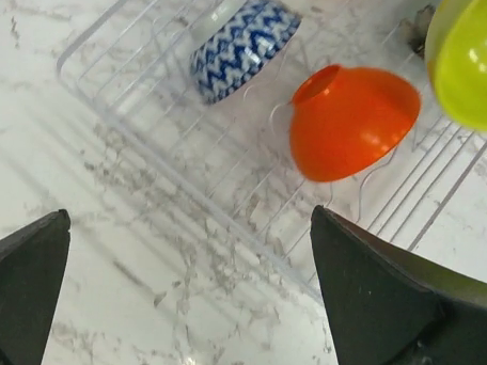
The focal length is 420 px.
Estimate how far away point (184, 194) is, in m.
0.424
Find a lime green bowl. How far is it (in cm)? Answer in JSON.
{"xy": [478, 32], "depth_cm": 22.5}
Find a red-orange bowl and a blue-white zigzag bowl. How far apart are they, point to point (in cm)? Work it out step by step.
Red-orange bowl: pixel (355, 112), depth ≈ 30.6 cm
Blue-white zigzag bowl: pixel (263, 26), depth ≈ 33.2 cm
Offset in the image plane ≈ 9.6 cm
Depth offset = 33.2 - 30.6 = 2.6 cm
Total distance = √(offset in the image plane² + depth offset²) = √(9.6² + 2.6²) = 9.9 cm
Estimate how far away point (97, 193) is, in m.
0.430
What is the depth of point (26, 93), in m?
0.469
